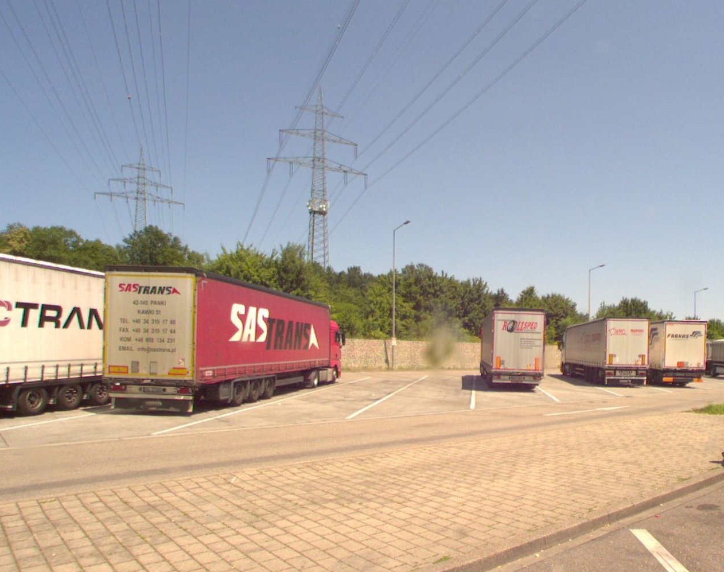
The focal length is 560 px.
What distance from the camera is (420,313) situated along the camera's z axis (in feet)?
183

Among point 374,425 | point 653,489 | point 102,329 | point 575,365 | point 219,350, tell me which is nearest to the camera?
point 653,489

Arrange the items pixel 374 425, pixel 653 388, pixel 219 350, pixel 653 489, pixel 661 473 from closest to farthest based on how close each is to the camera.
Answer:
pixel 653 489
pixel 661 473
pixel 374 425
pixel 219 350
pixel 653 388

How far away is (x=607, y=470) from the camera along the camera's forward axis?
6552 millimetres

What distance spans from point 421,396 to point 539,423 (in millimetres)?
10577

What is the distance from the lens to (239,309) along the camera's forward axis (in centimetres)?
1886

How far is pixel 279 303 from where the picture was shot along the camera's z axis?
73.3 feet

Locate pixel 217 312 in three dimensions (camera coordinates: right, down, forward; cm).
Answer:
(-404, 86, 1743)

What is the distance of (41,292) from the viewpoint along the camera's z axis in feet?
54.8

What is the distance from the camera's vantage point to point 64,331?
17.4 metres

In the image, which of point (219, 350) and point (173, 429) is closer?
point (173, 429)

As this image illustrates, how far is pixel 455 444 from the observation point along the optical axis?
8.85 meters

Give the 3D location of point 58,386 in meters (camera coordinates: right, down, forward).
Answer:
(-8.26, 2.88, 17.23)

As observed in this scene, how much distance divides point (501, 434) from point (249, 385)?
10782mm

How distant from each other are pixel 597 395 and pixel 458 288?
35620 mm

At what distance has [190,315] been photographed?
16.0 m

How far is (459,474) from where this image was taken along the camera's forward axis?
663 centimetres

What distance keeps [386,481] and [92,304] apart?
14772 millimetres

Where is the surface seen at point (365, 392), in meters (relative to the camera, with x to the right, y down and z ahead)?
(0.25, 4.67, 24.74)

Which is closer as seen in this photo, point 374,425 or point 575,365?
point 374,425

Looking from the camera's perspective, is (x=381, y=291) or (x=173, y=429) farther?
(x=381, y=291)

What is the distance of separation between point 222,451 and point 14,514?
186 inches

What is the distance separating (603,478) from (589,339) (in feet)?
99.9
